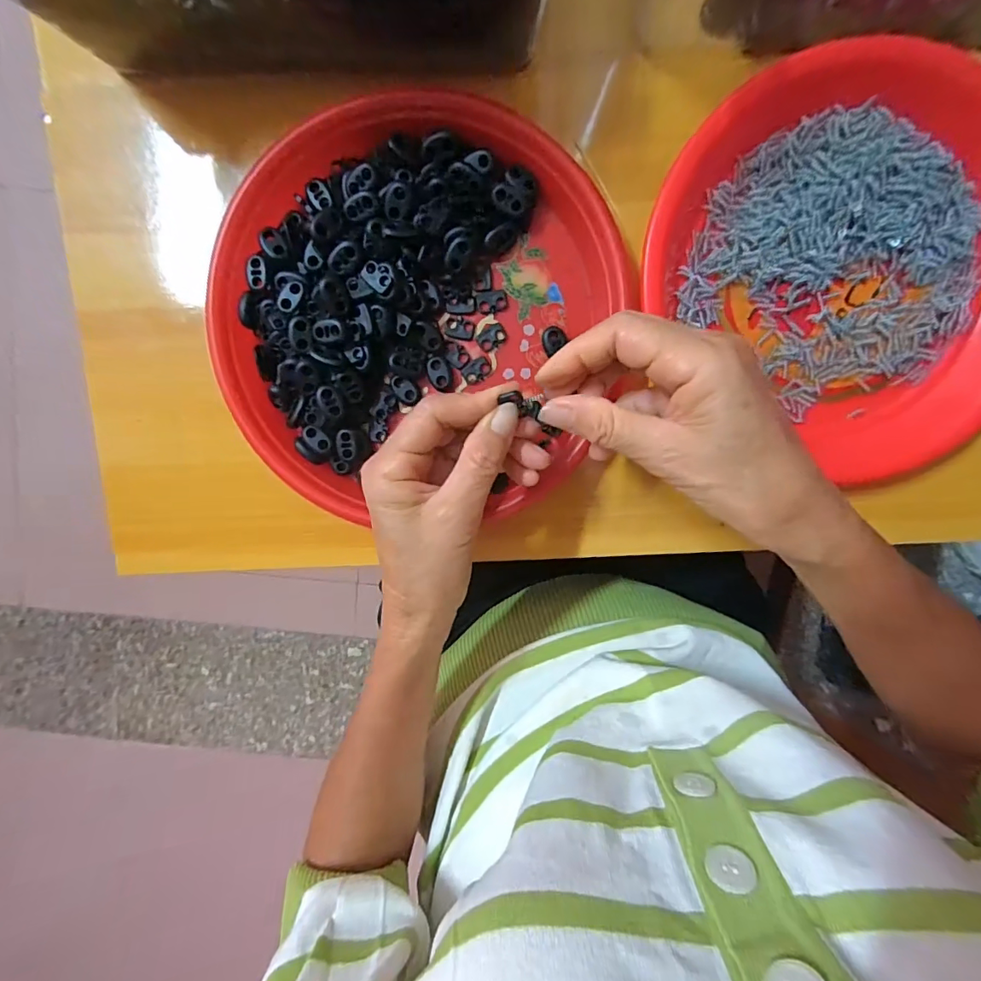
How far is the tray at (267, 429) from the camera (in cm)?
28.7
